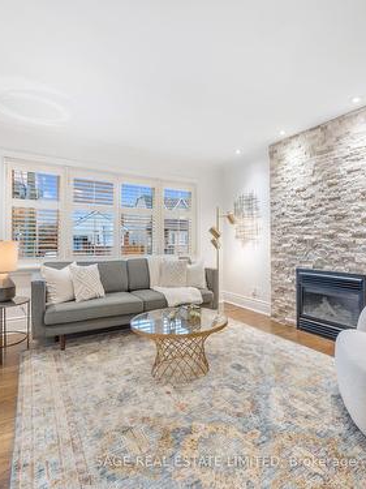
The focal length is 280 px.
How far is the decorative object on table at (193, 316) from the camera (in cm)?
267.6
